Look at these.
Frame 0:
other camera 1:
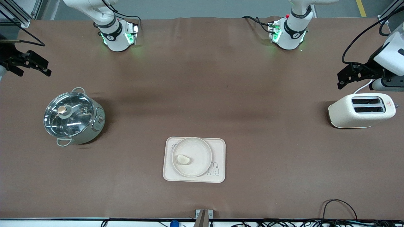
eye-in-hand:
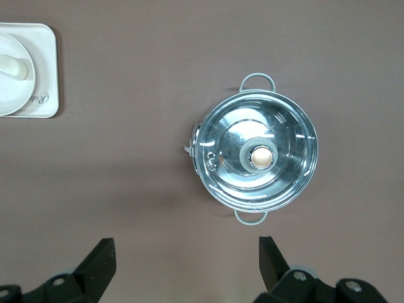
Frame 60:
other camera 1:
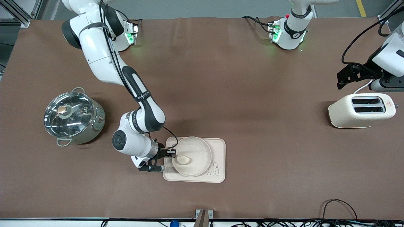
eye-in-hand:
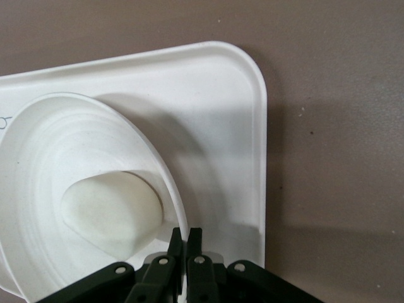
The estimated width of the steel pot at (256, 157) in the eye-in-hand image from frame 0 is 24 centimetres.
